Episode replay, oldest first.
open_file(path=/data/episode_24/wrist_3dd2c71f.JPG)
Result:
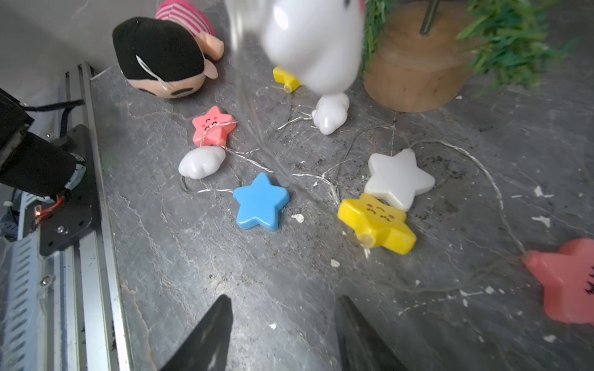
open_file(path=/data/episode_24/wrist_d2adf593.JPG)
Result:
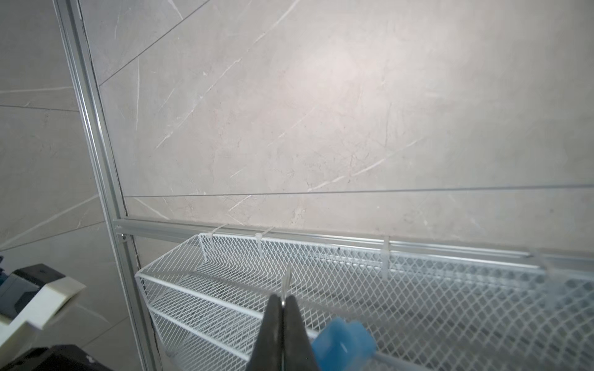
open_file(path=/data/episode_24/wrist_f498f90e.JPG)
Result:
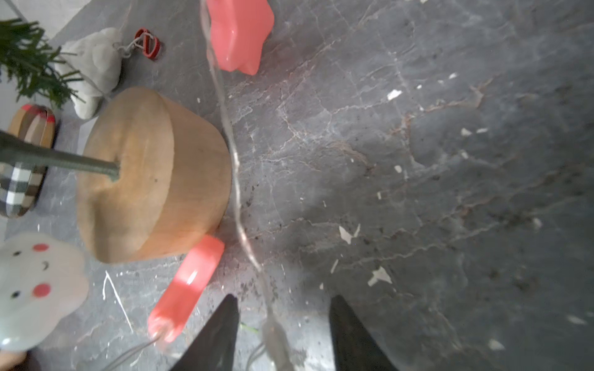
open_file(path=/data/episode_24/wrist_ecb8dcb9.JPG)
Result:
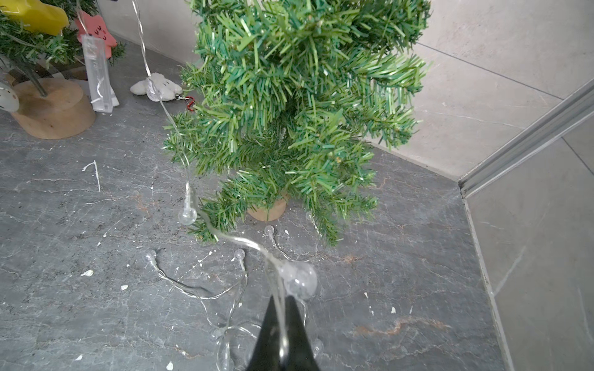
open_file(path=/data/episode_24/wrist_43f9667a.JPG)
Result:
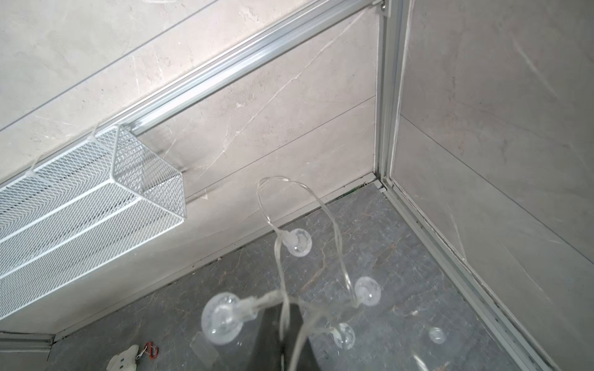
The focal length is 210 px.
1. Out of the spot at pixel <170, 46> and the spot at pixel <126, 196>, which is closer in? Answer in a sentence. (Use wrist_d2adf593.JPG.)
Looking at the spot at pixel <170, 46> and the spot at pixel <126, 196>, what sits nearer the lens is the spot at pixel <170, 46>.
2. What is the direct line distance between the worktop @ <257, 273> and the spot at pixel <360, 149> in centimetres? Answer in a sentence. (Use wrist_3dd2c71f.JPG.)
The 3D distance between the worktop @ <257, 273> and the spot at pixel <360, 149> comes to 16.0 centimetres.
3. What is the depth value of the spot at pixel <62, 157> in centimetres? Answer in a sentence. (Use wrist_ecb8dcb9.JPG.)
The spot at pixel <62, 157> has a depth from the camera of 36.2 centimetres.
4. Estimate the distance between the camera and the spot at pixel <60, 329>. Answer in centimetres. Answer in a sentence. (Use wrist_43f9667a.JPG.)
Measured from the camera, the spot at pixel <60, 329> is 66.6 centimetres away.
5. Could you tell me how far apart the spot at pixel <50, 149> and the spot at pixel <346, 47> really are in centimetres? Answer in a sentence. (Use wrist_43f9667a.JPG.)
distance from the spot at pixel <50, 149> to the spot at pixel <346, 47> is roughly 47.2 centimetres
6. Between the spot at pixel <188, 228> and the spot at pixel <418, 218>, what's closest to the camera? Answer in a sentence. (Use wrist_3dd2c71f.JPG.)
Of the spot at pixel <188, 228> and the spot at pixel <418, 218>, the one in front from the camera's view is the spot at pixel <418, 218>.
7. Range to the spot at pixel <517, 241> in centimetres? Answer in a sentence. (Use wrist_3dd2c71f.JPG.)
The distance between the camera and the spot at pixel <517, 241> comes out to 16.3 centimetres.
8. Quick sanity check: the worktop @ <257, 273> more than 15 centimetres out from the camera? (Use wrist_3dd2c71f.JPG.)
Yes.
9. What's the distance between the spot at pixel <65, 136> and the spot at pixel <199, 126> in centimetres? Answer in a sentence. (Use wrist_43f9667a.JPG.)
The distance of the spot at pixel <65, 136> from the spot at pixel <199, 126> is about 18.1 centimetres.
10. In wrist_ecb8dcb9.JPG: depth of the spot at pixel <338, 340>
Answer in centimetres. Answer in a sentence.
Relative to the camera, the spot at pixel <338, 340> sits at a depth of 29.6 centimetres.
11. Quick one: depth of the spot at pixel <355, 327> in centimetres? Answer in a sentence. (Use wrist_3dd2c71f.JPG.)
The spot at pixel <355, 327> sits 7.1 centimetres from the camera.
